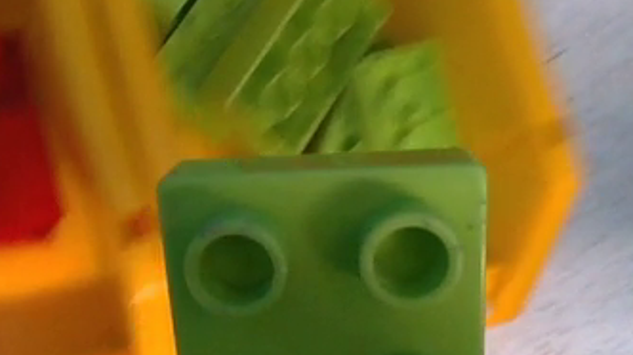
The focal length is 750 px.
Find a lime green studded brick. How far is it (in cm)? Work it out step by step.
Pixel: (201, 39)
Edges: (197, 1), (237, 28)
Size in the image = sqrt((237 - 197)**2 + (28 - 1)**2) = 48 px
Actual size ~ 1.5 cm
Distance = focal length * actual size / size in the image = 750 * 1.5 / 48 = 23.4 cm
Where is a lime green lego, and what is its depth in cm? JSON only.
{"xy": [326, 271], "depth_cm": 7.5}
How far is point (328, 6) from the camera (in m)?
0.230
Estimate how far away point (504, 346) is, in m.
0.293
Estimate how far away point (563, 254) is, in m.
0.303
